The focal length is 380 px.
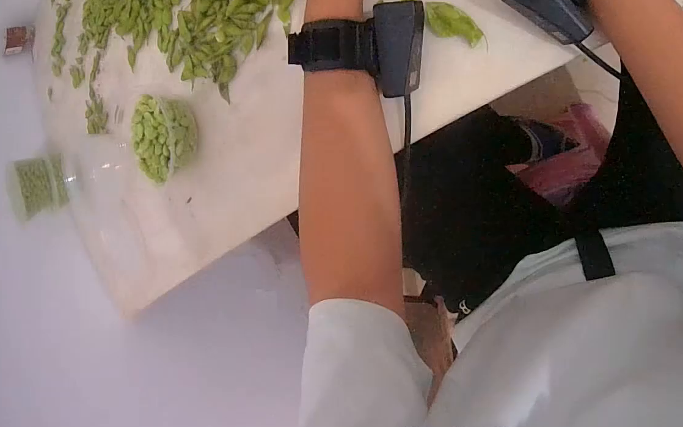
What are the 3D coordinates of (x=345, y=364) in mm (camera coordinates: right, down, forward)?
(-2, 103, 244)

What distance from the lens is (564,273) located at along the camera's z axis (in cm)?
33.1

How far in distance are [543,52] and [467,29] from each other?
0.062 m

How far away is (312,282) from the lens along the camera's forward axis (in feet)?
0.997

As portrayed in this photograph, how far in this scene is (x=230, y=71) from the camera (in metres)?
0.349

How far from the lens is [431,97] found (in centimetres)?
27.7

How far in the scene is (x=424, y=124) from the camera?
290 mm

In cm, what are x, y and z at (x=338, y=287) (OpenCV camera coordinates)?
(-0.4, 5.8, 29.7)

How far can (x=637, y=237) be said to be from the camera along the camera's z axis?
0.306 meters

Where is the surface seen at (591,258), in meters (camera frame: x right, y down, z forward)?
(0.248, 0.050, 0.316)

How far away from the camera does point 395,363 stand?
0.247 m

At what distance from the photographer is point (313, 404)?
22.8 cm

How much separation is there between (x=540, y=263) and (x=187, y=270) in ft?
1.476

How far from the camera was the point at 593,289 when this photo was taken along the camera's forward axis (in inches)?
11.15

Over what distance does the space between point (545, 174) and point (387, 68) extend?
0.405 m
